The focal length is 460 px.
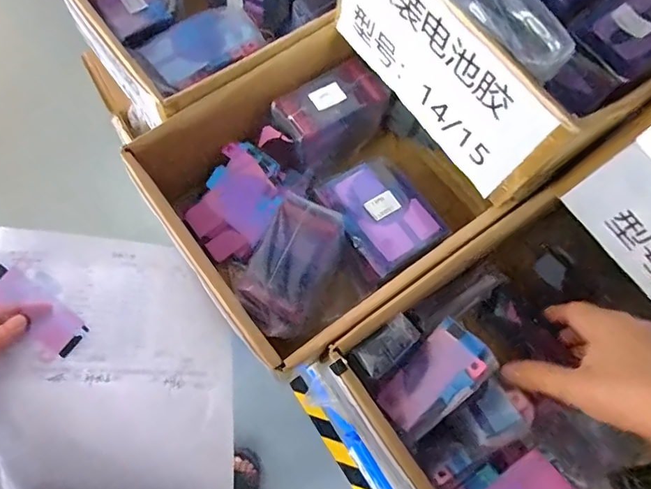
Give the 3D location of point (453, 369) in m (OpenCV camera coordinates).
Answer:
(0.095, 0.094, 0.349)

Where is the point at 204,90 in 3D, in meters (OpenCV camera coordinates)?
(-0.102, -0.128, 0.383)

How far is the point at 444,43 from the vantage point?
317 millimetres

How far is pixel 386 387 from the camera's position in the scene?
1.178ft

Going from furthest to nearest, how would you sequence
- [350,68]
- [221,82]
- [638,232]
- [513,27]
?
[350,68]
[221,82]
[638,232]
[513,27]

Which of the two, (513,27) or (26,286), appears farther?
(26,286)

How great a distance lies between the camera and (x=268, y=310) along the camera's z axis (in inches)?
13.71

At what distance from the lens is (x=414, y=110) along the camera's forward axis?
0.387 metres

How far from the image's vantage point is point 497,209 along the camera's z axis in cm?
37.7

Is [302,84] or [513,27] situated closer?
[513,27]

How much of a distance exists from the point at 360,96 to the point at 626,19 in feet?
0.671

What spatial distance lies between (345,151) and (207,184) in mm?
141

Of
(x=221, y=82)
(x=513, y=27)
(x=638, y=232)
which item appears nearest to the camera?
(x=513, y=27)

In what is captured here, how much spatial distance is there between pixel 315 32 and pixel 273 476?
129.0 centimetres

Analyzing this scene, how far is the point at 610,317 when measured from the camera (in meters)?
0.353

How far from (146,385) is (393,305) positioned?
0.745ft

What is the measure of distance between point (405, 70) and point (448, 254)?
0.147 metres

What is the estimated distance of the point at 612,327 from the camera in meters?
0.347

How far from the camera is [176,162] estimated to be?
0.407 m

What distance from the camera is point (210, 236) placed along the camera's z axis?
437 millimetres

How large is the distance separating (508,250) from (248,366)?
110.2 centimetres

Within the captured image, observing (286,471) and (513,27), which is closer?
(513,27)

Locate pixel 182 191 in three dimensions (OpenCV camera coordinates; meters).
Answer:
(-0.137, -0.051, 0.432)
